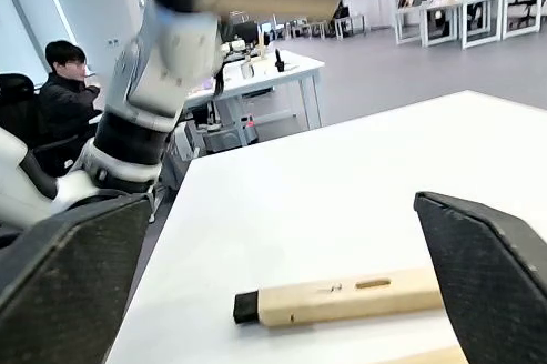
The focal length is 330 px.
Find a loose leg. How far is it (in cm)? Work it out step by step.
Position in the image: (343, 296)
Endpoints: (334, 280), (339, 319)
Span in the image = sqrt((339 - 334)^2 + (319 - 280)^2) = 39 px
Real span: about 3.4 cm
Depth = focal length * real span / span in the image = 330 * 3.4 / 39 = 28.8 cm
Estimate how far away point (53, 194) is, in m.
0.28
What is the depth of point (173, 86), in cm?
28.6
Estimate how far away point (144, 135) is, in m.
0.31
